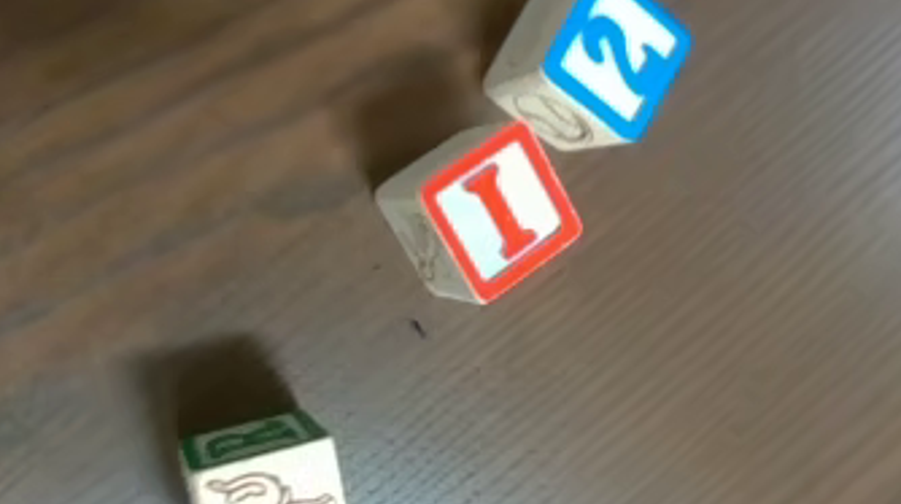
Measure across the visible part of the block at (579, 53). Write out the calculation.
True size: about 3.9 cm
Edges: (519, 17), (660, 102)
Apparent size = sqrt((660 - 519)^2 + (102 - 17)^2) = 165 px
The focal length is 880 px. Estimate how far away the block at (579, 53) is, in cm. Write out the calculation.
Depth = focal length * true size / apparent size = 880 * 3.9 / 165 = 20.8 cm
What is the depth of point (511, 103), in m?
0.210
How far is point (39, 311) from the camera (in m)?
0.186
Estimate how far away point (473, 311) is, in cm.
22.1
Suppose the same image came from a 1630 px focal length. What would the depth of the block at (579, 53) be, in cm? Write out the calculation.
Depth = focal length * true size / apparent size = 1630 * 3.9 / 165 = 38.5 cm
